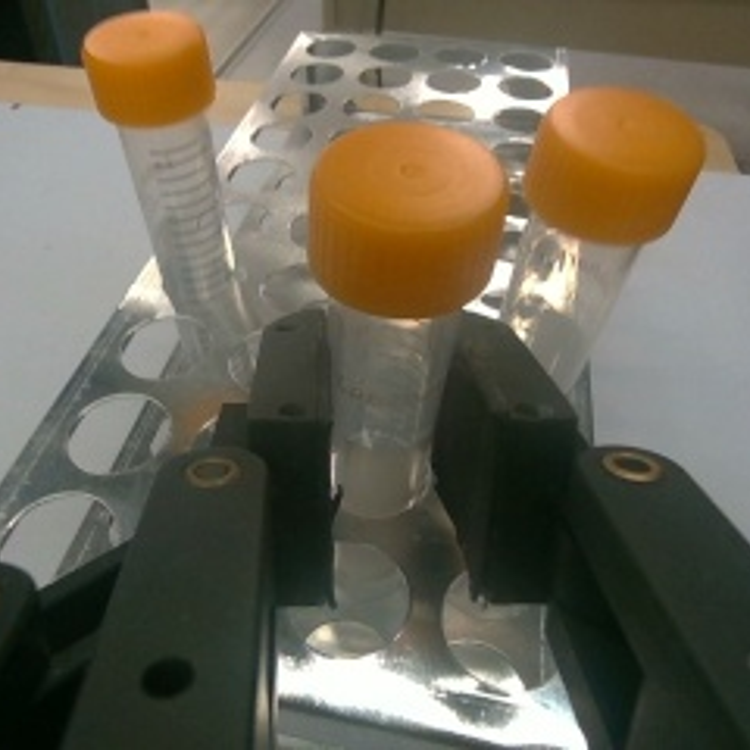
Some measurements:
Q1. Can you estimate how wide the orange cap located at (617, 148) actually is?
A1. 1.9 centimeters

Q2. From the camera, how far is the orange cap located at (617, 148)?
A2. 8.3 centimeters

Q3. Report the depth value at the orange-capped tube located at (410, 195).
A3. 5.9 centimeters

